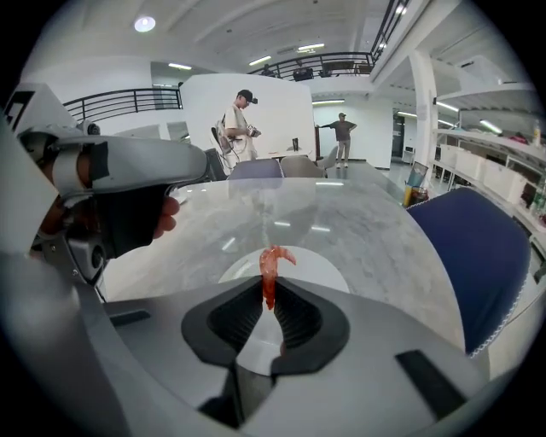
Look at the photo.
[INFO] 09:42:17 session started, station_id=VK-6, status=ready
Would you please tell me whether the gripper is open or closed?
The gripper's jaws are closed around a small orange-red item.
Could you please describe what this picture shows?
A gripper holds a small orange-red item that looks like a shrimp above a white plate on a marbled table, with chairs and two people in a large bright room behind it.
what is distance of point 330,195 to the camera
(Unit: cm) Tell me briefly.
The depth is 36 centimetres.
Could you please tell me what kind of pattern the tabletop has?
The tabletop has a grey, marble-like pattern.
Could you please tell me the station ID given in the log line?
The station ID is VK-6.
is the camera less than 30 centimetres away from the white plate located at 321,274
Yes.
